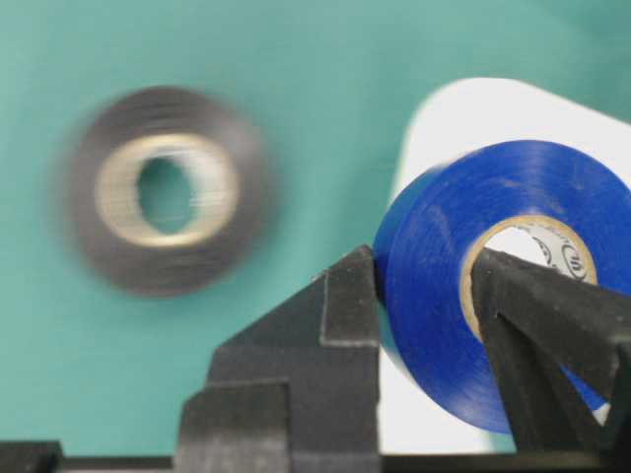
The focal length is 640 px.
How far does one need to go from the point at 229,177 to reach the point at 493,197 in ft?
0.320

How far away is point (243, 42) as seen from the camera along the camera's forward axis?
24.7 centimetres

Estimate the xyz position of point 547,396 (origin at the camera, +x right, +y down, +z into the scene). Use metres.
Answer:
(0.047, 0.030, 0.128)

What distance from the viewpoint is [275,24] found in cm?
25.3

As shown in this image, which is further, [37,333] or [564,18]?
[564,18]

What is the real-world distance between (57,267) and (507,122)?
16.5cm

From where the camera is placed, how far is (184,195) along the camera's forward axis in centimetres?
23.1

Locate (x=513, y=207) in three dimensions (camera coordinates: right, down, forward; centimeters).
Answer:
(4.8, -0.9, 15.4)

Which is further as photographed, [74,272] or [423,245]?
[74,272]

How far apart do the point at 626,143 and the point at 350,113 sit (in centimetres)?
10.5

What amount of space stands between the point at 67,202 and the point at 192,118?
0.049 m

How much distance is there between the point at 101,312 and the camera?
216 mm

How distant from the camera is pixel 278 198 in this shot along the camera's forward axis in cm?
24.3

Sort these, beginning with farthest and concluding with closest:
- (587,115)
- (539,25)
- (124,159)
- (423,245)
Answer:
1. (539,25)
2. (587,115)
3. (124,159)
4. (423,245)

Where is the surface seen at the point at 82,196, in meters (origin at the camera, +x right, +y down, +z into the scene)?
(-0.072, -0.016, 0.201)

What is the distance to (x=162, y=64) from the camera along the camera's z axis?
235mm

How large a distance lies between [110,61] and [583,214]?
0.167 meters

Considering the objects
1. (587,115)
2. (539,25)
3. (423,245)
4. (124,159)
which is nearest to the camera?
(423,245)

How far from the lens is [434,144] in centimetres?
21.7

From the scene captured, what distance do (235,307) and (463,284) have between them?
0.334ft

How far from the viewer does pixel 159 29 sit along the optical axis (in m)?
0.237

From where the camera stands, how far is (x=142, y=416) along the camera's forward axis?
21.5 centimetres

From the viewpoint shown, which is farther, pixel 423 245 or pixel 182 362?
pixel 182 362
